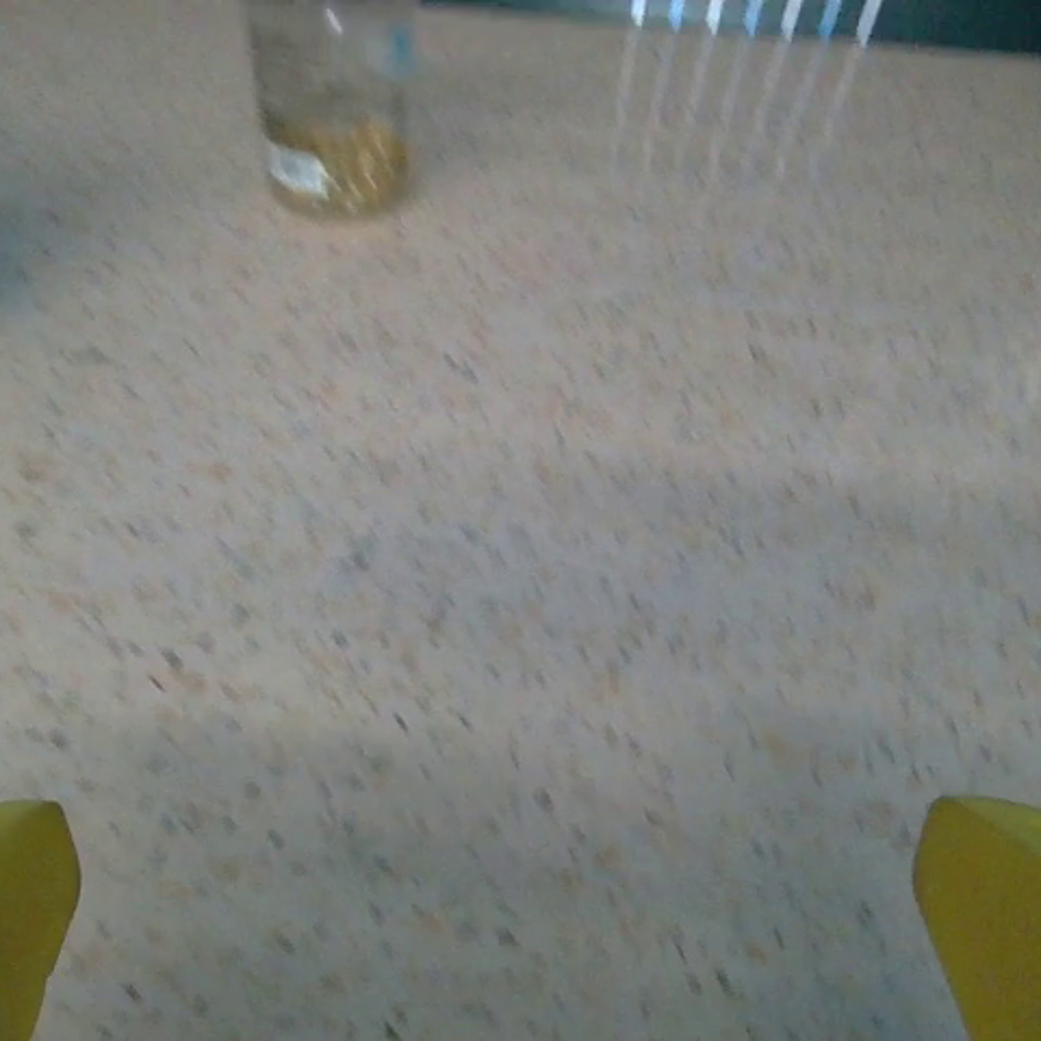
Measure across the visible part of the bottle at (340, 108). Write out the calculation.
Actual span ≈ 4.3 cm
Edges: (261, 108), (404, 108)
Span in the image = 404 - 261 = 143 px
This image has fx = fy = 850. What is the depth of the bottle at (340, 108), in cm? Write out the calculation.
Depth = focal length × actual span / span in the image = 850 × 4.3 / 143 = 25.6 cm
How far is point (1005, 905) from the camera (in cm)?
7.9
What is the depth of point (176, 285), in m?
0.250
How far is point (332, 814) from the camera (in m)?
0.149
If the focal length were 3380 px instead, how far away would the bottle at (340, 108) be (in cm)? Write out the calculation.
Depth = focal length × actual span / span in the image = 3380 × 4.3 / 143 = 101.6 cm
